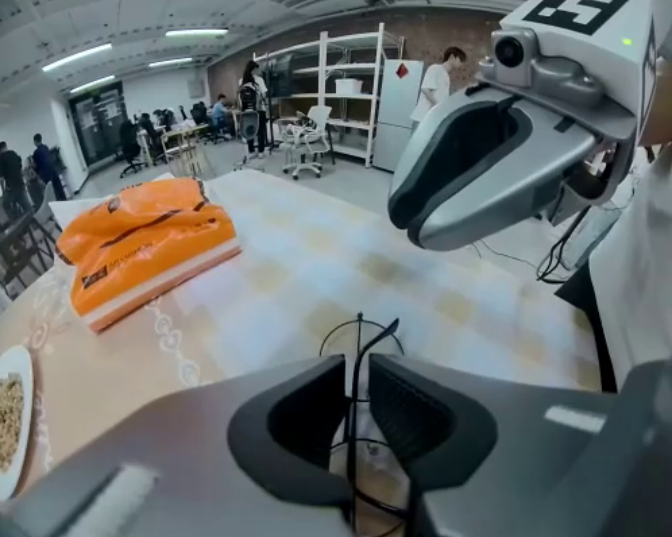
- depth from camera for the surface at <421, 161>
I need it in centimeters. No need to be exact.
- The camera is 10 cm from the surface at <421, 161>.
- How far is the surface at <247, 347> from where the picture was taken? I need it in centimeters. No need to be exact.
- Somewhere near 13 cm.
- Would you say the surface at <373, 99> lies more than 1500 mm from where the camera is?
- Yes
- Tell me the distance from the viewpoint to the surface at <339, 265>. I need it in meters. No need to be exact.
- Its depth is about 0.19 m.
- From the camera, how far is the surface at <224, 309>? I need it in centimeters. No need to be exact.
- It's about 15 cm away.
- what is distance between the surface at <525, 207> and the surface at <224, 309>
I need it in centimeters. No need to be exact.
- 20 cm or so.
